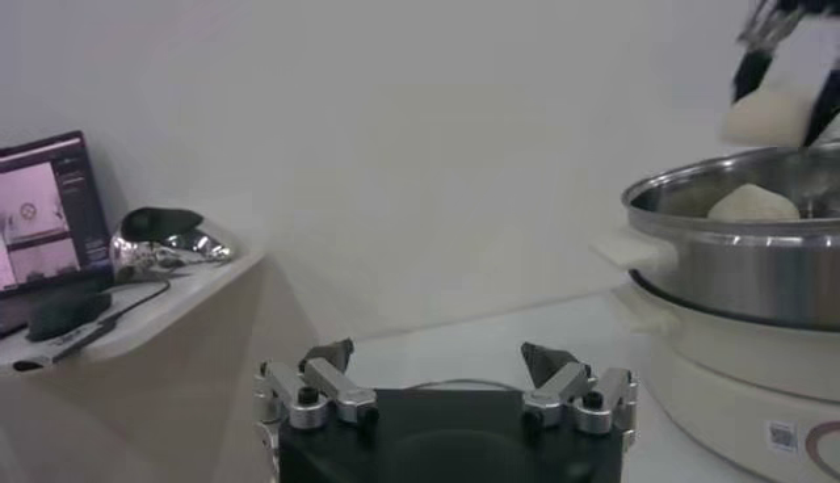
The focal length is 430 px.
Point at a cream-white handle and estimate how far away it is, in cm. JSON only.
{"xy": [628, 248], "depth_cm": 35.7}
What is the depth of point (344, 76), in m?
0.670
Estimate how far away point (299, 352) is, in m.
0.794
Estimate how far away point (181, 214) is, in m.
0.673
